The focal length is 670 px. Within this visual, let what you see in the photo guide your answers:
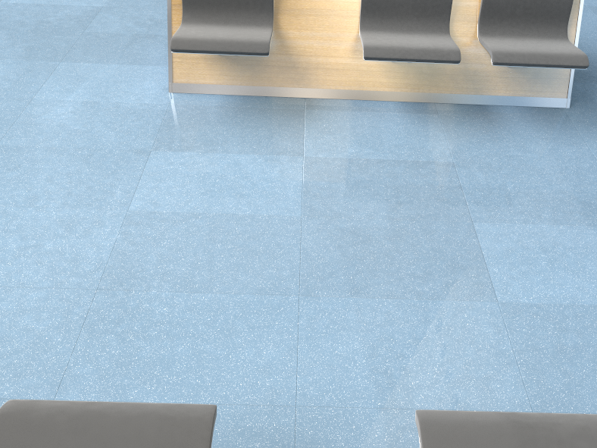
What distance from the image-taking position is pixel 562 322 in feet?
7.90

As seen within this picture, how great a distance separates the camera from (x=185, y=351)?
2.26 meters

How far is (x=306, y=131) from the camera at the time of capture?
3.47 metres

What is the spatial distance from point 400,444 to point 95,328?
3.57 ft

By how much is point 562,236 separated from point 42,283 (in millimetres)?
2082

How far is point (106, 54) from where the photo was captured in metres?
4.16

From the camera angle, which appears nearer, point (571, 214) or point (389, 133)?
point (571, 214)

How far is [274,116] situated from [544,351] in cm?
191

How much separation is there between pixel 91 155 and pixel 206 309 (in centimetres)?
121

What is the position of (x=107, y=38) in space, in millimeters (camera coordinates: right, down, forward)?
(-1245, -1210, 4375)

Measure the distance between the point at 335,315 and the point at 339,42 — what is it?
6.06 feet

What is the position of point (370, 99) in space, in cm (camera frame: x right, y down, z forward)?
(41, -70, 377)

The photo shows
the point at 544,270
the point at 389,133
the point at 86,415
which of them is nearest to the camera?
the point at 86,415

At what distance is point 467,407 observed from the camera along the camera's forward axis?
2105 millimetres

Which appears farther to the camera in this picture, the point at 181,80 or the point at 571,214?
the point at 181,80

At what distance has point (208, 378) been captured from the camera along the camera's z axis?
2.17m

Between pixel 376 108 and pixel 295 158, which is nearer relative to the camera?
pixel 295 158

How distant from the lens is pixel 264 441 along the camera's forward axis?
6.54ft

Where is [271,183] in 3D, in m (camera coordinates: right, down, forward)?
(-0.12, -0.19, 3.08)

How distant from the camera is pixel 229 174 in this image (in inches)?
123

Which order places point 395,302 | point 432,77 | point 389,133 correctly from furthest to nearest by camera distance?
point 432,77 > point 389,133 > point 395,302

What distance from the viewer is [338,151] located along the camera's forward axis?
3.32 meters

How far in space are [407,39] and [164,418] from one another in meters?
2.54
